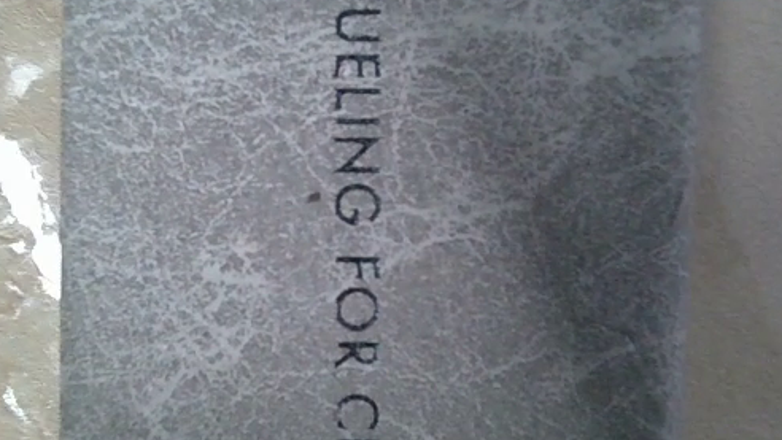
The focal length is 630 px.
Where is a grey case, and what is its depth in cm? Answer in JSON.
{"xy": [380, 124], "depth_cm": 6.2}
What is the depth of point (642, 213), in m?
0.062
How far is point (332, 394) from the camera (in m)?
0.062
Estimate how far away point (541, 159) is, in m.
0.062
